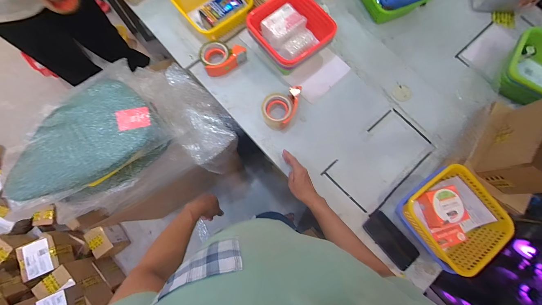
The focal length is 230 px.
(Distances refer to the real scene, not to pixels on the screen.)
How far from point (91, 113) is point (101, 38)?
0.800 metres

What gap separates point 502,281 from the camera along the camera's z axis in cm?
118.8

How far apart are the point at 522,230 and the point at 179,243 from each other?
1945 mm

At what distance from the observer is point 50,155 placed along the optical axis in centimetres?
66.3

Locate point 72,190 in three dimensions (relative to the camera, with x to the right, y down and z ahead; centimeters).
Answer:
(-59.3, 11.4, 69.2)

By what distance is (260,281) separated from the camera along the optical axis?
24.1 centimetres

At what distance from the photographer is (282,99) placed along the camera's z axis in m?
0.737

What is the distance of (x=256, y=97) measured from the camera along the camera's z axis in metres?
0.786

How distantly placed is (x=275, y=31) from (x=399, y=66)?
18.54 inches

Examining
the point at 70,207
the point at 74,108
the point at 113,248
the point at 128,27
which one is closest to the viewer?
the point at 74,108

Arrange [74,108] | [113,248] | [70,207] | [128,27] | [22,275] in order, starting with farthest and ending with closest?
1. [128,27]
2. [113,248]
3. [22,275]
4. [70,207]
5. [74,108]

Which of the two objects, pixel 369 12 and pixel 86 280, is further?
pixel 86 280

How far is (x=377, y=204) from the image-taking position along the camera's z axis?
714mm

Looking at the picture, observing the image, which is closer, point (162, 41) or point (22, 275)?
point (162, 41)

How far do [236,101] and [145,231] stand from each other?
1.083 m

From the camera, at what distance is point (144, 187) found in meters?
1.007

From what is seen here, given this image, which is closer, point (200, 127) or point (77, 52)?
point (200, 127)

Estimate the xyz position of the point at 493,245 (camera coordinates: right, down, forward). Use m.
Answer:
(0.586, 0.244, 0.608)

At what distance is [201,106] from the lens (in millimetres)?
880

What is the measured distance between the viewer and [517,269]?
108.5cm

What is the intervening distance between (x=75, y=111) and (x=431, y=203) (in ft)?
3.491

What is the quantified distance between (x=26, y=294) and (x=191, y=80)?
1245 millimetres

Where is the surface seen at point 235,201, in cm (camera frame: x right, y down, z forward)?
(-21.8, 29.8, 141.1)
